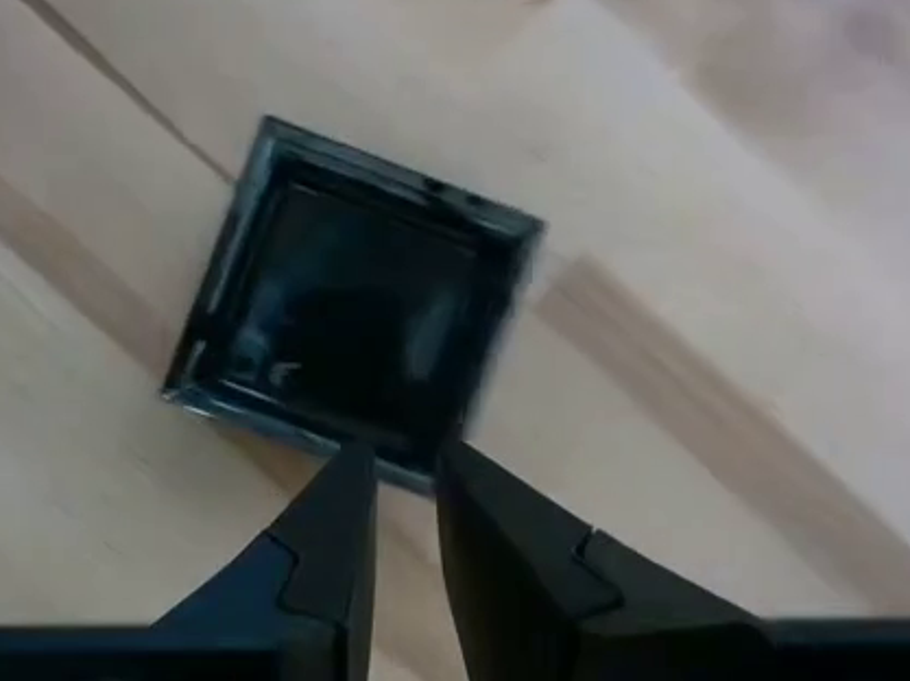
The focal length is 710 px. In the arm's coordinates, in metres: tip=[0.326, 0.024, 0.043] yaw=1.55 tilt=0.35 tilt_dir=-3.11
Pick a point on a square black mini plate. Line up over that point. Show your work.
Square black mini plate: at (365, 271)
Going straight down, the gripper lands at: (406, 442)
Gap right in the picture ≈ -0.009 m
Gap up in the picture ≈ 0.037 m
Picture right, in the arm's axes = (cos(yaw), sin(yaw)) = (cos(1.55), sin(1.55)) = (0.021, 1.000)
Picture up, in the arm's axes = (-sin(yaw), cos(yaw)) = (-1.000, 0.021)
Move = gap right * picture right + gap up * picture up = -0.009 * (0.021, 1.000) + 0.037 * (-1.000, 0.021) = (-0.037, -0.008) m
Goal = tip + move = (0.326, 0.024) + (-0.037, -0.008) = (0.289, 0.016) m
Length of the move = sqrt((-0.037)^2 + (-0.008)^2) = 0.038 m
Lined up already (within 0.02 m)? 0.038 >= 0.02, so no
